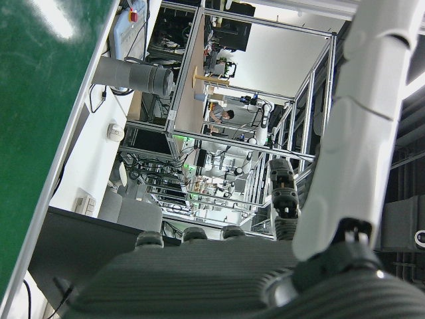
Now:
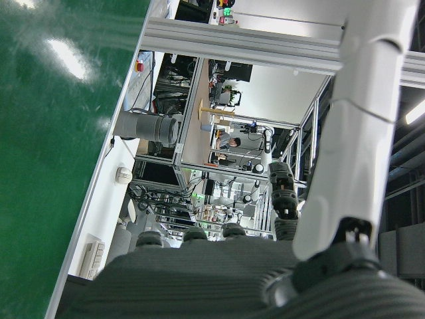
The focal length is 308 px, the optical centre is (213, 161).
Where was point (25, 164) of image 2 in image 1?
[7, 21]
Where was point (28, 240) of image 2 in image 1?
[11, 117]
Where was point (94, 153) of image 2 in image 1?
[86, 51]
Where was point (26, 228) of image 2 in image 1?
[9, 102]
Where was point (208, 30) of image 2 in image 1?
out of view
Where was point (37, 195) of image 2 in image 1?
[21, 67]
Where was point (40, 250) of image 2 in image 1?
[25, 137]
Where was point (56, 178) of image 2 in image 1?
[42, 58]
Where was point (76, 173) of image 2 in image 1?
[65, 64]
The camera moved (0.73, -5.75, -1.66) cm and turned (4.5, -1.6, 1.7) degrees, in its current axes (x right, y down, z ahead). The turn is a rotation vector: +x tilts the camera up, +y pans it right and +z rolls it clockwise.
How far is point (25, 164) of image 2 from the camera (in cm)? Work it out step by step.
Same point in image 1: (7, 21)
Lens distortion: small
With the camera's turn undone = (7, 21) rotated by (-4.5, 1.6, -1.7) degrees = (22, 57)
Disparity in y = 57 - 164 = -107 px
Pixels from centre = 57 - 161 = -104 px
Depth = (focal length * move down - pixels from centre * move ahead) / disparity = (308 * (-5.75) - (-104) * (-1.66)) / (-107) = (-1771 - 172.64) / (-107) = -1943.64 / (-107) = 18.2 cm
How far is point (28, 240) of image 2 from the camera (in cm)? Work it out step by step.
Same point in image 1: (11, 117)
Lens distortion: small
With the camera's turn undone = (11, 117) rotated by (-4.5, 1.6, -1.7) degrees = (24, 148)
Disparity in y = 148 - 240 = -92 px
Pixels from centre = 148 - 161 = -13 px
Depth = (focal length * move down - pixels from centre * move ahead) / disparity = (308 * (-5.75) - (-13) * (-1.66)) / (-92) = (-1771 - 21.58) / (-92) = -1792.58 / (-92) = 19.5 cm
